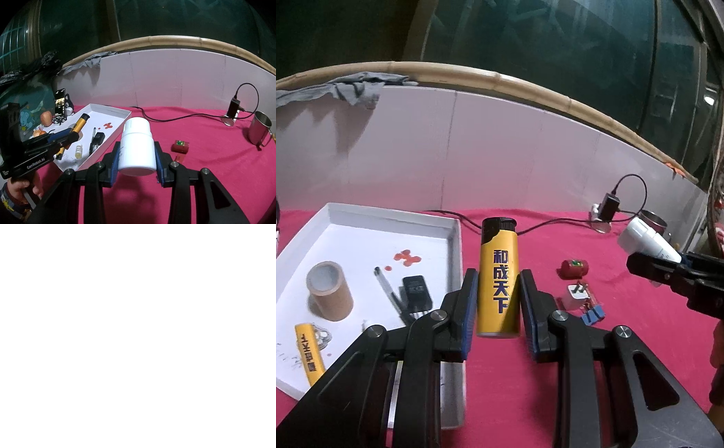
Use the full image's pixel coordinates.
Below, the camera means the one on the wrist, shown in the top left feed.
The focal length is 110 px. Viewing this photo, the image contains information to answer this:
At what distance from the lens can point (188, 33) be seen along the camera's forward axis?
37.7cm

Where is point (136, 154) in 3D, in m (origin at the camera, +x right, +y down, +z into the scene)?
(-0.001, 0.033, 0.085)

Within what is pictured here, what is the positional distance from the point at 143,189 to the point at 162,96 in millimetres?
352

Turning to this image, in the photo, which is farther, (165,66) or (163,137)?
(165,66)

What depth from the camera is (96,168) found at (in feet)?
0.237

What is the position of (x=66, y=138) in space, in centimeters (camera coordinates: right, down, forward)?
(-11.7, 3.8, 14.5)

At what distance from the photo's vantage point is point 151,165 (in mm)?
82

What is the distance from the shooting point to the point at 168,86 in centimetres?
39.9

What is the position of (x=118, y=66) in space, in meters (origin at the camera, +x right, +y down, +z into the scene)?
(-0.075, -0.209, 0.403)

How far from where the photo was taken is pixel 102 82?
0.465 metres

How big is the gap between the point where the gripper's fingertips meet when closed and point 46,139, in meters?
0.181

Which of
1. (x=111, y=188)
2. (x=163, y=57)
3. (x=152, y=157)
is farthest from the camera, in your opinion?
(x=163, y=57)

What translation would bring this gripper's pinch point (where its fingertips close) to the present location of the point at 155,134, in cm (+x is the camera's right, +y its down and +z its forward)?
(5.7, 2.0, 20.1)

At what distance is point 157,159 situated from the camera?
0.289 feet

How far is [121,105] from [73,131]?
1.166ft

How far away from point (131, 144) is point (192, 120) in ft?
1.083

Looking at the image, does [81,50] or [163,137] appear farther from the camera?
[81,50]

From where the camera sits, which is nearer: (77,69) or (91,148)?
(91,148)

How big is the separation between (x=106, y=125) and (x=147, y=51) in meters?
0.323

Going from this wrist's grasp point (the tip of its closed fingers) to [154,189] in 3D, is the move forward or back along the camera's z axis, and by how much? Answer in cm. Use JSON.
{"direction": "forward", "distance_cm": 5.6}

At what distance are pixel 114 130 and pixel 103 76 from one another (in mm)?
276

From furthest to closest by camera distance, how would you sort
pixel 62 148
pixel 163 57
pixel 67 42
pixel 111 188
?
pixel 67 42
pixel 163 57
pixel 62 148
pixel 111 188

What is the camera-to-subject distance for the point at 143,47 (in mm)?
368

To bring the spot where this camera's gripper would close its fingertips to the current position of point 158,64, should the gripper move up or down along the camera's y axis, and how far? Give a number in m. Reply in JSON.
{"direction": "up", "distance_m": 0.230}

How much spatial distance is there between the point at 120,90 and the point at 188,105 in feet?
1.010

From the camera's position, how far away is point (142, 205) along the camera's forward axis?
0.157 m

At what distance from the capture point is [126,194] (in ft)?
0.600
